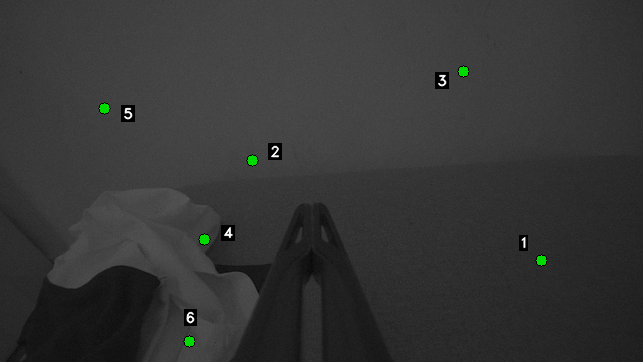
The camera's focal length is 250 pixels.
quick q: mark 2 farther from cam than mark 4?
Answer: Yes
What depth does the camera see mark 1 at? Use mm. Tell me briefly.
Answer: The distance from the camera to mark 1 is 252 mm.
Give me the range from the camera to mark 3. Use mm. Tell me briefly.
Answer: By my estimate, mark 3 is 503 mm from the camera.
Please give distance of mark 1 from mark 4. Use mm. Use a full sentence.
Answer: Mark 4 lies at a distance from mark 1 of about 369 mm.
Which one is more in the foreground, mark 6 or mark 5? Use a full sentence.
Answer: Between mark 6 and mark 5, the one that comes first in depth is mark 6.
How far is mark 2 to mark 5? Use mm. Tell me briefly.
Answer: Mark 2 and mark 5 are 322 mm apart.
